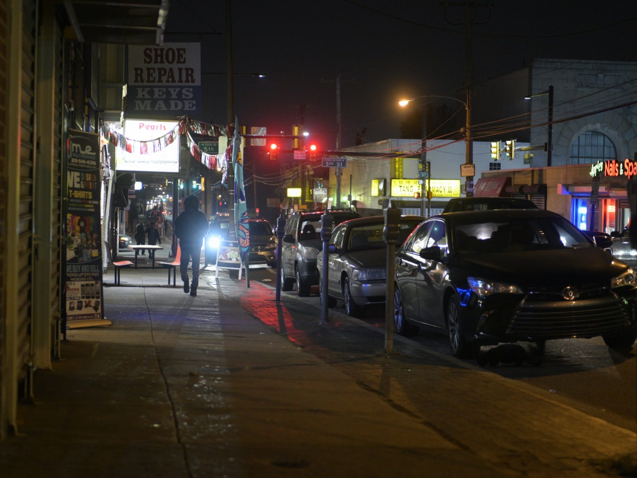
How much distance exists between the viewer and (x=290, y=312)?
544 inches

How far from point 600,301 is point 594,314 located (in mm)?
167

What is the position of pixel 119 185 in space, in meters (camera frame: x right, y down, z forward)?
(-7.58, -2.06, 30.51)

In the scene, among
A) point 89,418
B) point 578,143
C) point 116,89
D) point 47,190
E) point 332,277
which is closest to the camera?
point 89,418

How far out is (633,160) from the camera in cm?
3330

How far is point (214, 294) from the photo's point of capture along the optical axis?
16.0 m

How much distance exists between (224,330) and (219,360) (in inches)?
102

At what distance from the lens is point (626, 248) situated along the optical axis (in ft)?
71.7

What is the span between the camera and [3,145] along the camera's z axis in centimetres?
430

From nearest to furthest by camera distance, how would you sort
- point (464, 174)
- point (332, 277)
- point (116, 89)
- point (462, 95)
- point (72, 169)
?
point (72, 169), point (332, 277), point (116, 89), point (464, 174), point (462, 95)

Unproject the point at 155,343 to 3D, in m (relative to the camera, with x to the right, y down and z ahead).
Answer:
(-1.78, 1.14, 8.71)

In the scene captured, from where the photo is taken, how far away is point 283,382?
701 centimetres

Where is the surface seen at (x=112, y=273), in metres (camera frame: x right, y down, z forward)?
(-5.36, 0.90, 20.83)

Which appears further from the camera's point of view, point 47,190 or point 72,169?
point 72,169

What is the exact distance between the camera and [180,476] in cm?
425

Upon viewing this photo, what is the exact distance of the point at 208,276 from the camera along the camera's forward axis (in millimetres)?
22339

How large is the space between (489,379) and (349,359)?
5.52 feet

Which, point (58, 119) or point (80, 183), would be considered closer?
point (58, 119)

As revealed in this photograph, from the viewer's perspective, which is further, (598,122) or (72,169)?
(598,122)

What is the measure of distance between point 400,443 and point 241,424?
1082mm

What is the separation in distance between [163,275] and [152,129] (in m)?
3.90

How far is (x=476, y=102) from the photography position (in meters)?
65.9

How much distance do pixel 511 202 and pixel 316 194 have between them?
41814 mm
